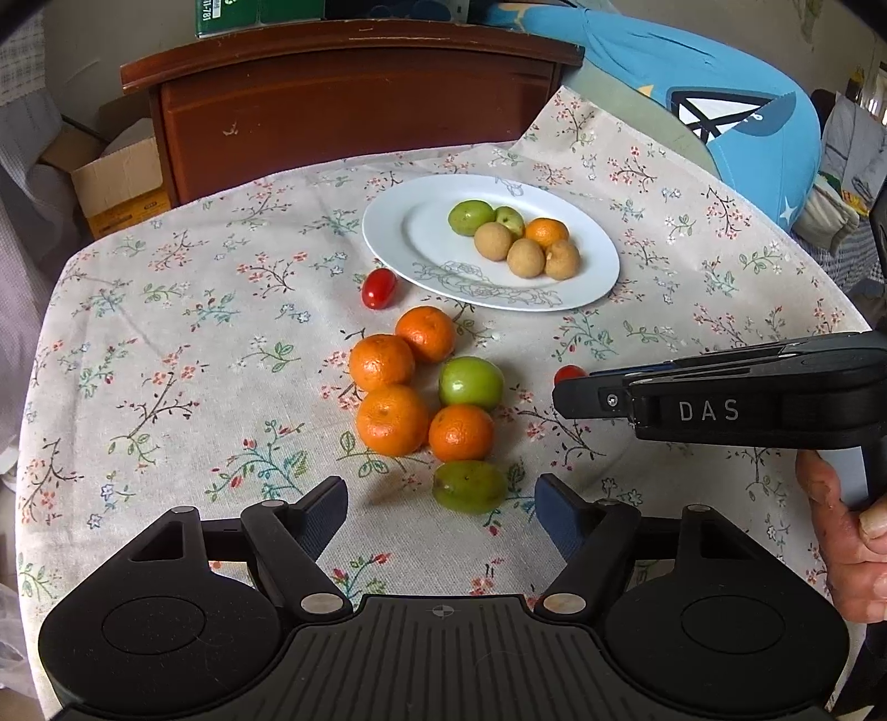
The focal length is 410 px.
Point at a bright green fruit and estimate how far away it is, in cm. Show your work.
Pixel: (472, 383)
Edge pixels: (438, 378), (504, 387)
Size in the image = sqrt((504 - 438)^2 + (387 - 378)^2) = 67 px
Actual size ≈ 3.2 cm
Depth = focal length * actual size / size in the image = 410 * 3.2 / 67 = 19.6 cm
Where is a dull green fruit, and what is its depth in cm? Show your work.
Pixel: (469, 487)
Edge pixels: (432, 488), (507, 488)
Size in the image = 507 - 432 = 75 px
Actual size ≈ 3.2 cm
Depth = focal length * actual size / size in the image = 410 * 3.2 / 75 = 17.5 cm
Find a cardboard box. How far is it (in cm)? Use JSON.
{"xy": [120, 186], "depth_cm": 34.8}
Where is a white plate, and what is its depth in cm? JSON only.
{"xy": [411, 244], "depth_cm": 29.6}
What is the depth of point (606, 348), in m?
0.257
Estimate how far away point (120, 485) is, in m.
0.158
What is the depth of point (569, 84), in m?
0.410
